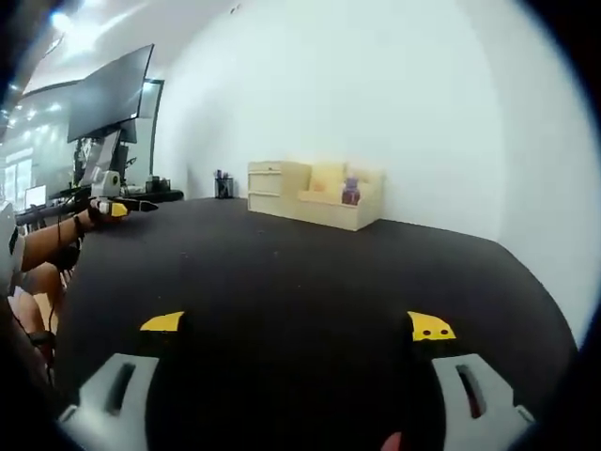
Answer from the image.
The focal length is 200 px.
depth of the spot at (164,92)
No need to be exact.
66 inches.
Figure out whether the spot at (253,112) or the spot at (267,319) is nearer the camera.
The spot at (267,319).
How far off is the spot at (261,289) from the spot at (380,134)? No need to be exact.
22 inches.
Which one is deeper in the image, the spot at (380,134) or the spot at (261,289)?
The spot at (380,134).
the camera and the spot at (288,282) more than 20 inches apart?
No.
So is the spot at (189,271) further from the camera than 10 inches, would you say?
No.
